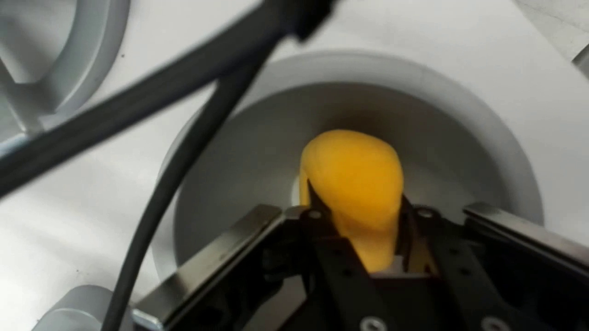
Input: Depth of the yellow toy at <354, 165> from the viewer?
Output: 0.13 m
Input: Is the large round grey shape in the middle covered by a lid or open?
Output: It is open, with no lid on it.
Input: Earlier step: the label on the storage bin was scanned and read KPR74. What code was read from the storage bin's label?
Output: The label on the storage bin read KPR74.
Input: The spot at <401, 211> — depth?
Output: 0.14 m
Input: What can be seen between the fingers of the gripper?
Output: A yellow-orange object
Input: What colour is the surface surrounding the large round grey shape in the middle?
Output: The surface around it is white.
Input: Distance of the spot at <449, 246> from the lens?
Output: 0.10 m
